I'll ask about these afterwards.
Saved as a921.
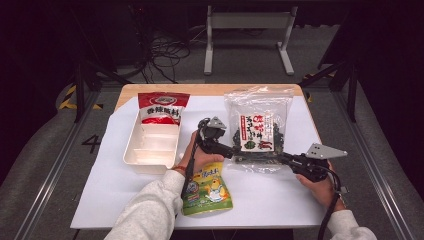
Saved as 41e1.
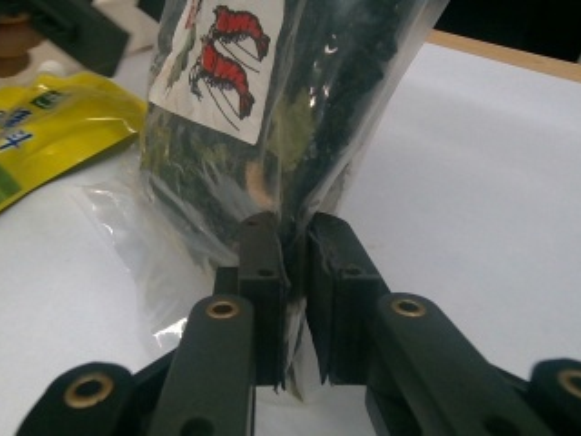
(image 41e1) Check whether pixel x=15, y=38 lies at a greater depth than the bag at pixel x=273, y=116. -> yes
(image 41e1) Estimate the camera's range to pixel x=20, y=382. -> 5.5 inches
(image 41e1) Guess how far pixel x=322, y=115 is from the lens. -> 3.3 inches
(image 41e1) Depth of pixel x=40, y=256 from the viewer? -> 7.2 inches
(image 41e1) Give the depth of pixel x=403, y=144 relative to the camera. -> 10.2 inches
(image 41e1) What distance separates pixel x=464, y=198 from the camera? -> 8.7 inches
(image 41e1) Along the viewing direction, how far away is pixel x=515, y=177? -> 9.3 inches
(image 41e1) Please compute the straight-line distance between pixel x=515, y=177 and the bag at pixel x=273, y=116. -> 7.6 inches
